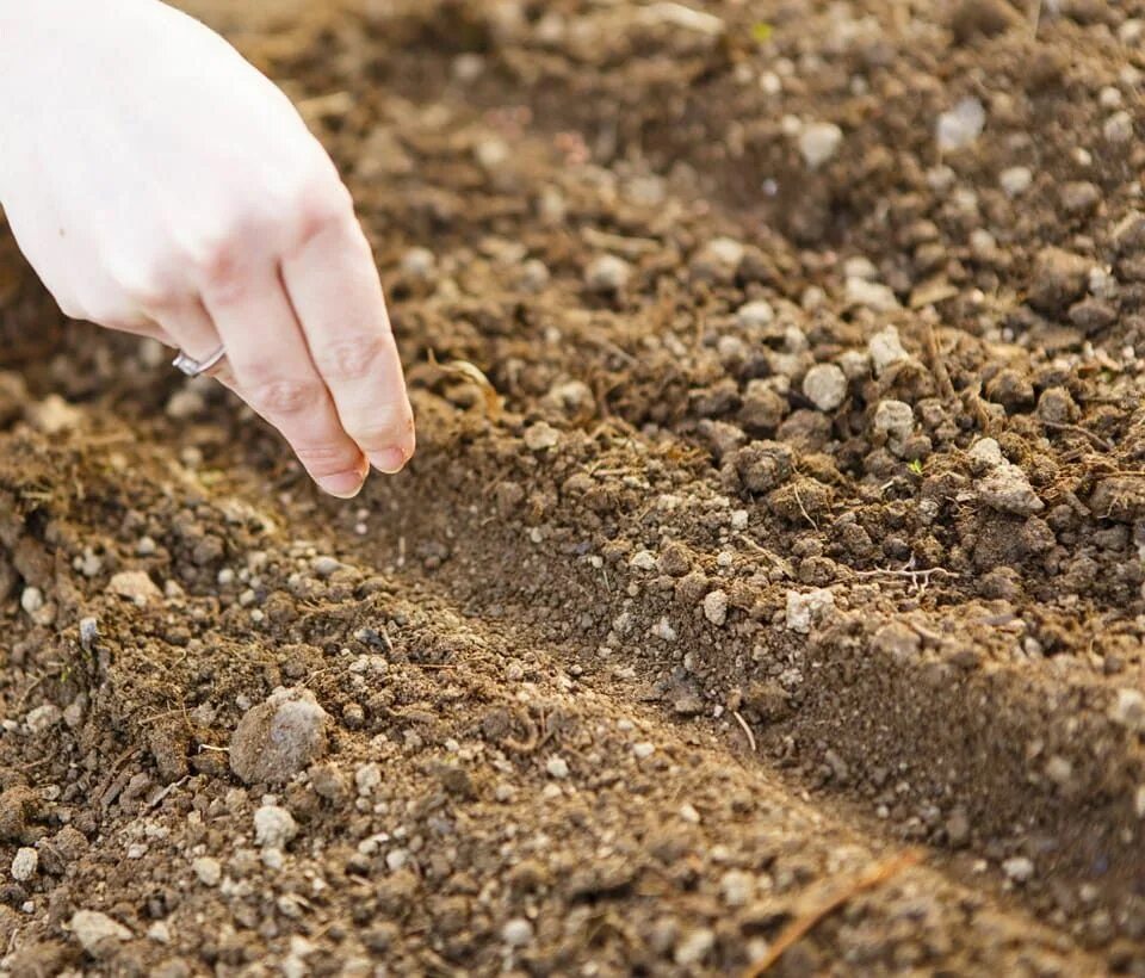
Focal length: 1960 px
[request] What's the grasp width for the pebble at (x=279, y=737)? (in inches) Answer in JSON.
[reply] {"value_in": 0.9}
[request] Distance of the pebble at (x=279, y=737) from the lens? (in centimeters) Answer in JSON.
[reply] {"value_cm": 43.4}
